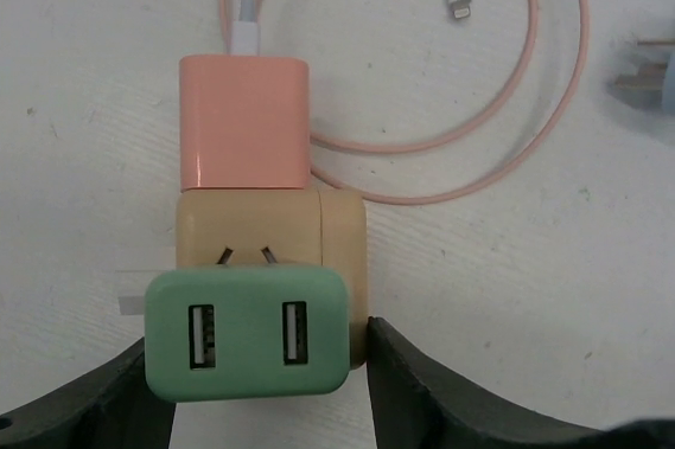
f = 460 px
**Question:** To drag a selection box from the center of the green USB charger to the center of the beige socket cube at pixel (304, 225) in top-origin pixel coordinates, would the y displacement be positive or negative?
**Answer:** negative

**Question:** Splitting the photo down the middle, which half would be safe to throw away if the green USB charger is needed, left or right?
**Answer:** right

